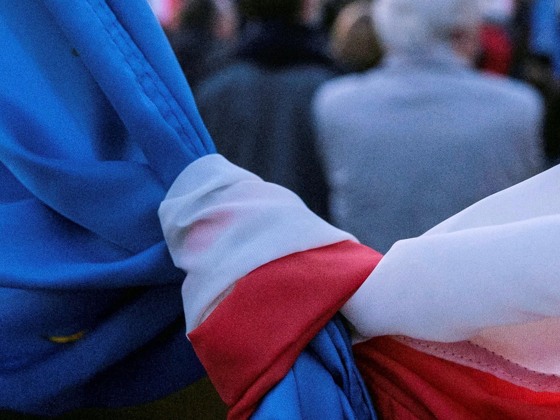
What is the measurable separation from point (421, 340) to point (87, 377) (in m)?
0.35

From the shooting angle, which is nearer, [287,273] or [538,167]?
[287,273]

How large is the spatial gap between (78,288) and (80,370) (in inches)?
4.2

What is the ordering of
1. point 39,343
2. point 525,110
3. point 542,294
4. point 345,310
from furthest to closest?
point 525,110 > point 39,343 > point 345,310 > point 542,294

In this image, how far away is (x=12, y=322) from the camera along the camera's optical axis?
890 mm

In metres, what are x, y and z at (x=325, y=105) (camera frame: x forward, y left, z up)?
(2.30, -0.12, 0.28)

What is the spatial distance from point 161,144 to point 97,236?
0.41 ft

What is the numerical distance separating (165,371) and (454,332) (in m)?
0.35

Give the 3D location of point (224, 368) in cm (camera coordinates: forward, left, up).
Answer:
(74, 5, -13)

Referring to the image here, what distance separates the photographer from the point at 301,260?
741 millimetres

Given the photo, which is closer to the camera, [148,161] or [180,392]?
[148,161]

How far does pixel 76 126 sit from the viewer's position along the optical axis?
0.86m

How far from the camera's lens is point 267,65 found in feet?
8.65

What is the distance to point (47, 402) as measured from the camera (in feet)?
3.05

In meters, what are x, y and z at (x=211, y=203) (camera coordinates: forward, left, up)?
(0.77, 0.06, 0.01)

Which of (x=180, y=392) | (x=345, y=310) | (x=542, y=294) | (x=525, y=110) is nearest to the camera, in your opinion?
(x=542, y=294)

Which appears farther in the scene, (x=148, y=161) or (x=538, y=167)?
(x=538, y=167)

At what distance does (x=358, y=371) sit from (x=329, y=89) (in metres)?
1.67

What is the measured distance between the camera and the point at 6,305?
0.90m

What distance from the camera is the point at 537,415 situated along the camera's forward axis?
27.4 inches

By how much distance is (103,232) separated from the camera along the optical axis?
0.84 m

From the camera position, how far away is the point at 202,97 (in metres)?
2.55

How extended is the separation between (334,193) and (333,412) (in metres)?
1.66
